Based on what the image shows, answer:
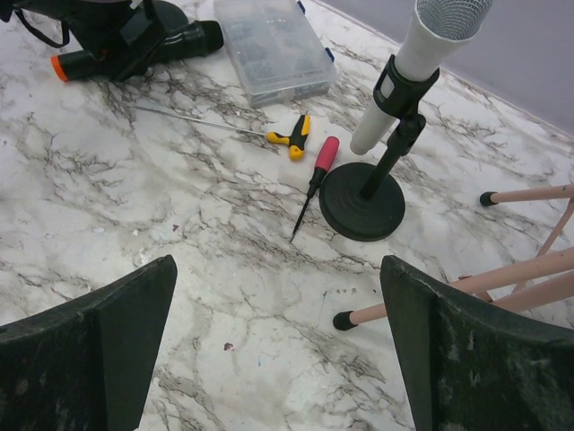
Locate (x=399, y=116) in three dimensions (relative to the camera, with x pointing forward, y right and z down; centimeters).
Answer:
(32.4, 10.2, -9.4)

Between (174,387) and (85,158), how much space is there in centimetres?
30.5

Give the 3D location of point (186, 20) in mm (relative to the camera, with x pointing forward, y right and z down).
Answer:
(567, -169, -322)

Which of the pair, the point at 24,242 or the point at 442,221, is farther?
the point at 442,221

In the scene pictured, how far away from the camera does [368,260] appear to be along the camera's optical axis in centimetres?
43.1

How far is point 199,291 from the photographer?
0.392 m

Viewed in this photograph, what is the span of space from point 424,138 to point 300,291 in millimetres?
306

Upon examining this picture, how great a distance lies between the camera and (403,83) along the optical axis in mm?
289

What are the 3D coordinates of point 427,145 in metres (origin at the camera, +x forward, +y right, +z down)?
(0.523, 0.205, -0.108)

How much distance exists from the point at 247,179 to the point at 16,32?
1.434ft

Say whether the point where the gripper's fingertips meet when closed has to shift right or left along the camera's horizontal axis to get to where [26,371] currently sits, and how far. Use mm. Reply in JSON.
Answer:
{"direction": "left", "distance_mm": 45}

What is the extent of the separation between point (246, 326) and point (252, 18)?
0.468 m

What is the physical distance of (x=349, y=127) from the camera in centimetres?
52.2

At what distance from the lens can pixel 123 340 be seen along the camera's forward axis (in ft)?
0.340

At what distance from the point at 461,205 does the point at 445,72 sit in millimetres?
266

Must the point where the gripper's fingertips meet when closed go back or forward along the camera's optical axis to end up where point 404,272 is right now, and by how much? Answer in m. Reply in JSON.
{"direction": "back", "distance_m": 0.031}

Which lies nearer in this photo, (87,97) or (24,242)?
(24,242)

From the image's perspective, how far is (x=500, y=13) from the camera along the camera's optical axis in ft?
1.701

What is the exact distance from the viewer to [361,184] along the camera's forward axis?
455 millimetres

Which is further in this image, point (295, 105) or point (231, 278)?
point (295, 105)

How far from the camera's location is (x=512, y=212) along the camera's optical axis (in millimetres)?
487

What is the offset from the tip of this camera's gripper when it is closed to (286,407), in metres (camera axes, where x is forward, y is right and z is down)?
(0.201, 0.003, 0.170)

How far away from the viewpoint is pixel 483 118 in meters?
0.563

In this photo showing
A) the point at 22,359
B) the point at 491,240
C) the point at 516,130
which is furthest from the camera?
the point at 516,130

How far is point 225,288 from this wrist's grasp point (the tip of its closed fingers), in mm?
263

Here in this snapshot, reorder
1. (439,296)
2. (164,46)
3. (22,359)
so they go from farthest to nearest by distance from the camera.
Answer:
1. (164,46)
2. (439,296)
3. (22,359)

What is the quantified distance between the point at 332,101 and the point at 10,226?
455 mm
